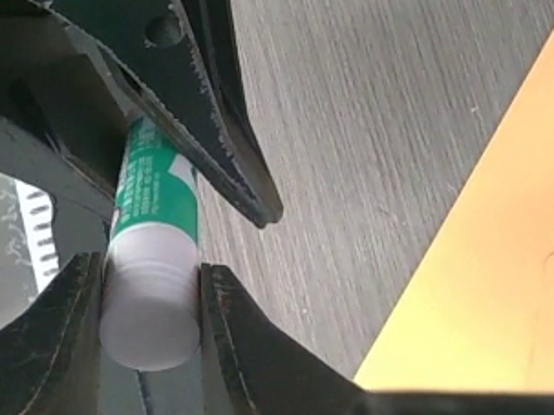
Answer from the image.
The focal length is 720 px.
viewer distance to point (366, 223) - 0.408 m
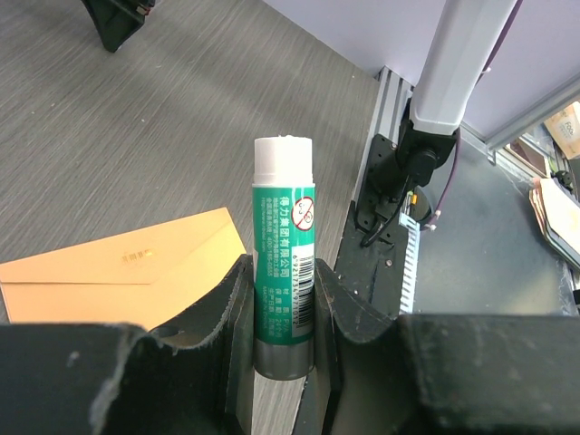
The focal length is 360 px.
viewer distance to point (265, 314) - 0.108 m
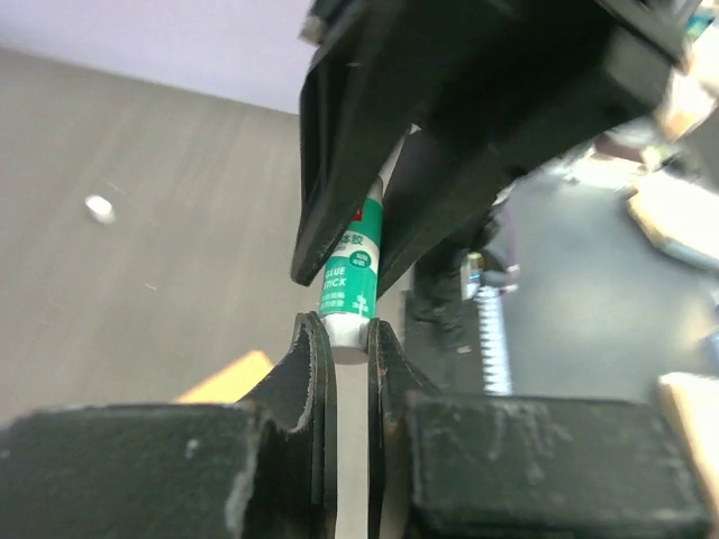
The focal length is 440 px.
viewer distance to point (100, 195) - 0.549 m
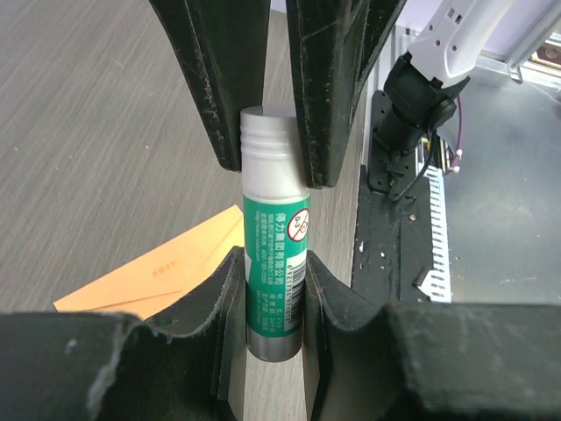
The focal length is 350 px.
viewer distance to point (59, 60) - 0.493 m
